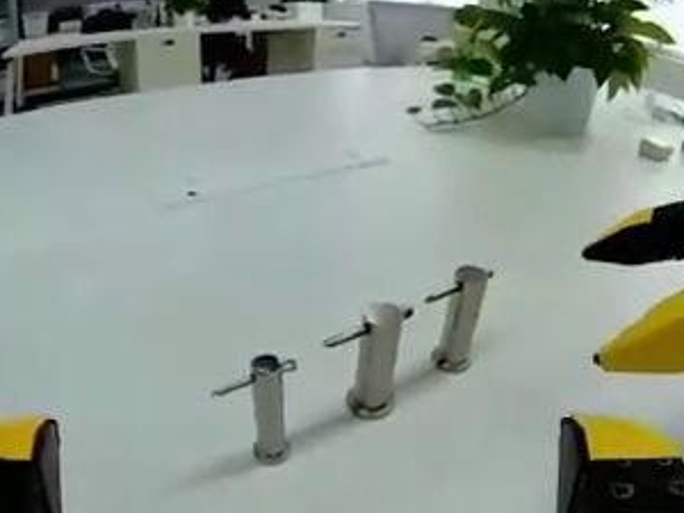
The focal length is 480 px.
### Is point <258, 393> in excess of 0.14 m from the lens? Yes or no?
yes

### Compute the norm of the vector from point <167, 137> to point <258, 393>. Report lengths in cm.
56.2 cm

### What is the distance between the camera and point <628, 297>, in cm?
36.3 cm

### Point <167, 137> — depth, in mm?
661 mm

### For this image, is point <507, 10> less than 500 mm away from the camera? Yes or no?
no

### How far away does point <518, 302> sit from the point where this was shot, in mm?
355 mm

